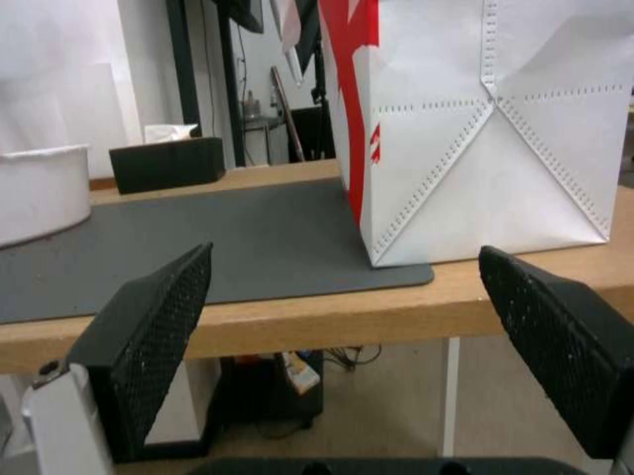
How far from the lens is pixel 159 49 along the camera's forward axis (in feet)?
3.419

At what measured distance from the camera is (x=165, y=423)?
1.119m

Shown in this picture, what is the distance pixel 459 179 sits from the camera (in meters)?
0.249

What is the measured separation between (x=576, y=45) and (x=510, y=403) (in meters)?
1.230

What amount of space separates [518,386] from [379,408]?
560 millimetres

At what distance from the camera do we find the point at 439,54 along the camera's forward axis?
230mm

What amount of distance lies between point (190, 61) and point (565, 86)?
983 millimetres

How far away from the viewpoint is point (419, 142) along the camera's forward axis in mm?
242

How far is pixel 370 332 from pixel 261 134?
1.792m

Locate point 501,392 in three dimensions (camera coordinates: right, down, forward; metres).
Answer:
(0.710, 0.451, 1.229)

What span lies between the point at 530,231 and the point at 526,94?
0.268ft

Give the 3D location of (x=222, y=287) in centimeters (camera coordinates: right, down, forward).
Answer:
(-7.8, 3.1, 26.0)

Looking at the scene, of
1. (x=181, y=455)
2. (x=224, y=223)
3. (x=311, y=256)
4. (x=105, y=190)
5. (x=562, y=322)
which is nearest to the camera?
(x=562, y=322)

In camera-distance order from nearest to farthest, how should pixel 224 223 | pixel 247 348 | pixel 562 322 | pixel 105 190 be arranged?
pixel 562 322, pixel 247 348, pixel 224 223, pixel 105 190

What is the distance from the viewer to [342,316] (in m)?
0.211

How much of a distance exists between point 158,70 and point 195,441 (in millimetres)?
960

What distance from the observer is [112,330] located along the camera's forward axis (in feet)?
0.253

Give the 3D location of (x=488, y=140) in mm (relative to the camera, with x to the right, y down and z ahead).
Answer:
(130, -56, 244)

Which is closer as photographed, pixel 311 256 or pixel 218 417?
pixel 311 256

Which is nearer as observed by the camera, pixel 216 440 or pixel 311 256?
pixel 311 256

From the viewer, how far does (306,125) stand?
272.1 centimetres

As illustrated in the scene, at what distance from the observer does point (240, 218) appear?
43.5 cm

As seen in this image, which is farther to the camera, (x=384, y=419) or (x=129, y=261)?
(x=384, y=419)
